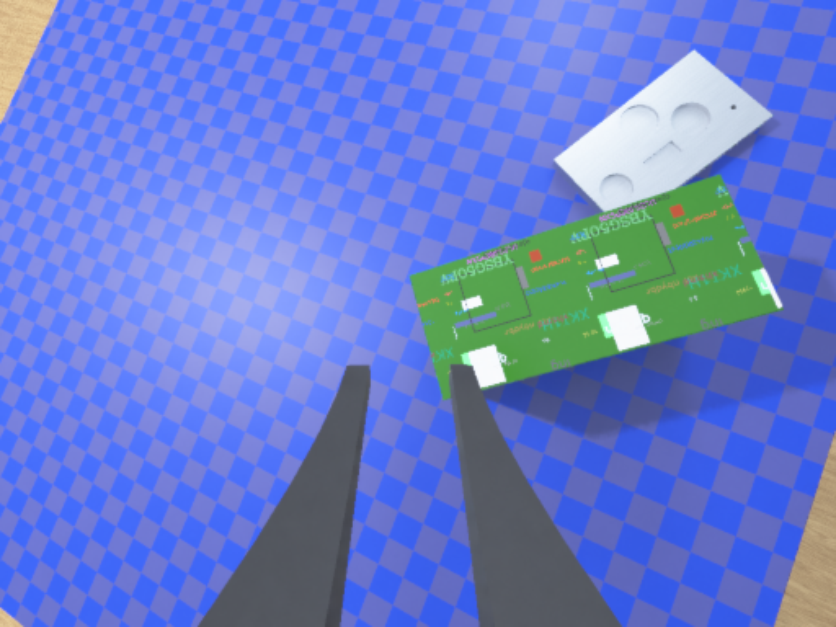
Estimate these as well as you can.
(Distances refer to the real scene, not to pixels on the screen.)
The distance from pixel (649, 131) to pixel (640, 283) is 23 cm.
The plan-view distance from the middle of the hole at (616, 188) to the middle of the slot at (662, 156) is 5 cm.
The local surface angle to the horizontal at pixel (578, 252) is 0 deg.
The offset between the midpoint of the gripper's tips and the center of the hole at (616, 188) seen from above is 23 cm.
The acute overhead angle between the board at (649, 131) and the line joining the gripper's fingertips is 36 deg.
